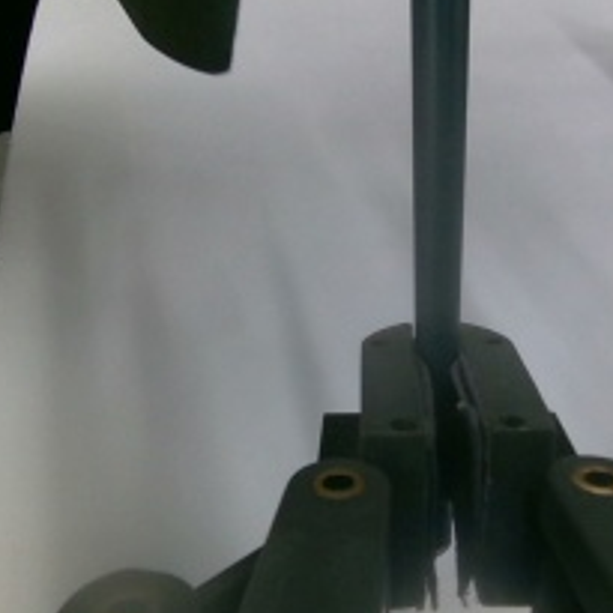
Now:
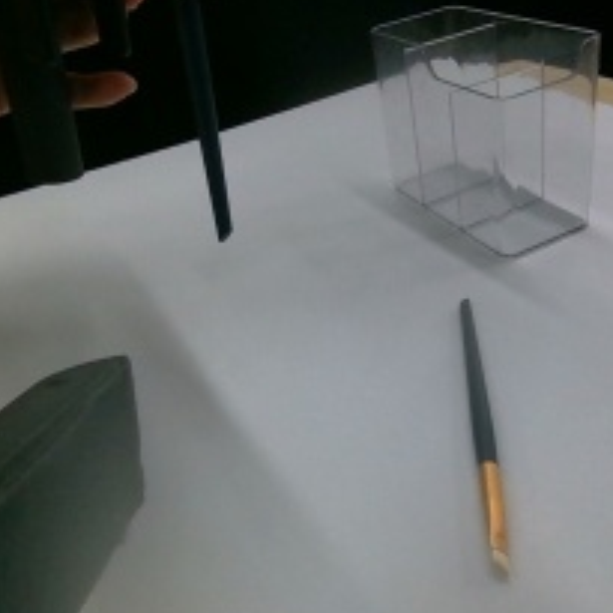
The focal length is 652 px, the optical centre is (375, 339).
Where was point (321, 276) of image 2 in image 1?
[521, 167]
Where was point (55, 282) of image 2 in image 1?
[181, 105]
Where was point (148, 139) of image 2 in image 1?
out of view
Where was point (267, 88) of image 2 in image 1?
out of view
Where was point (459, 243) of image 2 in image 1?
out of view
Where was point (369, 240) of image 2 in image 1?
[592, 123]
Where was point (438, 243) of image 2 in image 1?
out of view
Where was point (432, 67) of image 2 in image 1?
out of view
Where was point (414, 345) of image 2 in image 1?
out of view
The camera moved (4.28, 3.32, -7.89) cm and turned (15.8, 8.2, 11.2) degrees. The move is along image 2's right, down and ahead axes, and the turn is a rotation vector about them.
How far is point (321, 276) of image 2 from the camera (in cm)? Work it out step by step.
In image 1: (521, 167)
Lens distortion: small
Without the rotation = (521, 167) rotated by (-15.8, -8.2, -11.2) degrees = (405, 337)
Parallax in x = 405 − 321 = 84 px
Pixels from centre = 405 − 375 = 30 px
Depth = (focal length × move right − pixels from centre × move ahead) / parallax = (652 × 4.28 − 30 × (-7.89)) / 84 = (2790.56 − (-236.7)) / 84 = 3027.26 / 84 = 36.0 cm
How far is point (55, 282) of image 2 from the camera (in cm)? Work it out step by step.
In image 1: (181, 105)
Lens distortion: small
Without the rotation = (181, 105) rotated by (-15.8, -8.2, -11.2) degrees = (62, 336)
Parallax in y = 336 − 282 = 54 px
Pixels from centre = 336 − 339 = -3 px
Depth = (focal length × move down − pixels from centre × move ahead) / parallax = (652 × 3.32 − (-3) × (-7.89)) / 54 = (2164.64 − 23.67) / 54 = 2140.97 / 54 = 39.6 cm
